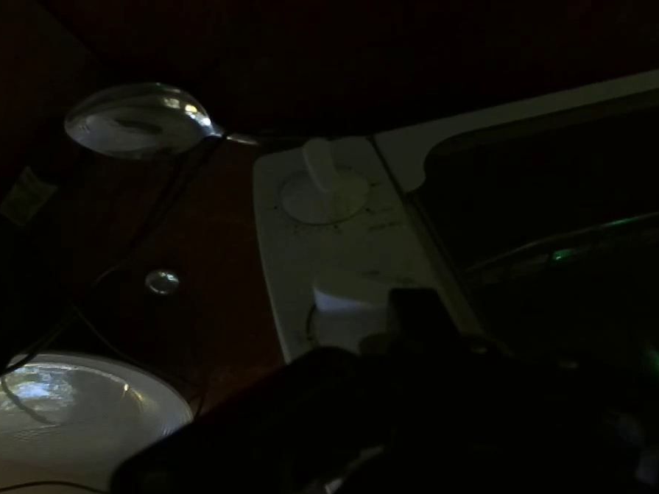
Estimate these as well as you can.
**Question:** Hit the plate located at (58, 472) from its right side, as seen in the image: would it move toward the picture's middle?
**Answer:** no

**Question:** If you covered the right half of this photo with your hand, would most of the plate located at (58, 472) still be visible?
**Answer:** yes

